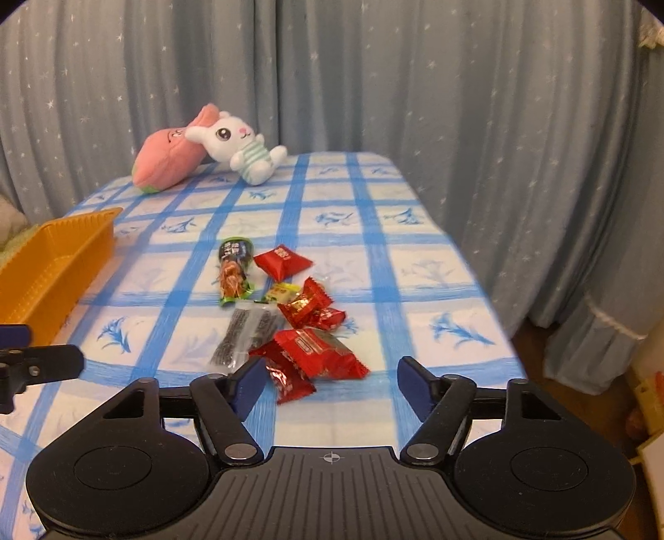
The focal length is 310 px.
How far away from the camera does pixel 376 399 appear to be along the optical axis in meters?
0.23

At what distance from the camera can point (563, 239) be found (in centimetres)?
94.8

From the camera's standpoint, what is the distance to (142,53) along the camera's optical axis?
1.813 ft

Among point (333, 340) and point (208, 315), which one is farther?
point (208, 315)

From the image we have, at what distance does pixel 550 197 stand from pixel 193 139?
3.476ft

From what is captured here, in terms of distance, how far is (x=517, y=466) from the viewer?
0.05 m

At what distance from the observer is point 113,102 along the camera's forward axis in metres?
0.62

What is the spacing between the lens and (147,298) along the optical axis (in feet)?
1.07

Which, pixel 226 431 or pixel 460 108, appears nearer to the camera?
pixel 226 431

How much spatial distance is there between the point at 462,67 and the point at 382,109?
26.4cm

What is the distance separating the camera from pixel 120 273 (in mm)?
366

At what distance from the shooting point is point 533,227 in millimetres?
918

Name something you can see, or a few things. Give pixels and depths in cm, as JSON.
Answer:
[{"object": "small yellow candy", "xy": [282, 292], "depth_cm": 31.7}, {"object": "long green-and-brown packet", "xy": [235, 270], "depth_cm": 32.9}]

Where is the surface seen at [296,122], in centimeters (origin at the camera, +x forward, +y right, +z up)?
(73.8, -9.2, 43.6)

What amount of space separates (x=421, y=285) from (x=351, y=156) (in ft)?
1.68

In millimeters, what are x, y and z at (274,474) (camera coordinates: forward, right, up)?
(50, -11, -35)

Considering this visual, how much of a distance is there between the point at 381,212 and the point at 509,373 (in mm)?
315

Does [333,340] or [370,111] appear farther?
[370,111]
